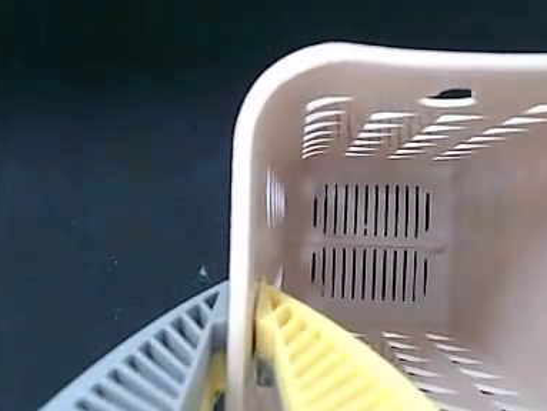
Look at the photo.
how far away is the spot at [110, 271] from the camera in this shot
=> It's about 0.243 m away.
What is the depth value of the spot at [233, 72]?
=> It's roughly 0.252 m from the lens.
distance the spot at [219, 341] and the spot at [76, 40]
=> Straight line: 0.178 m.
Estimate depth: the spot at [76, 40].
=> Estimated at 0.255 m.
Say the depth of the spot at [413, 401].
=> 0.092 m.
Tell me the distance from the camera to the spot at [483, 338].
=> Roughly 0.204 m from the viewpoint.
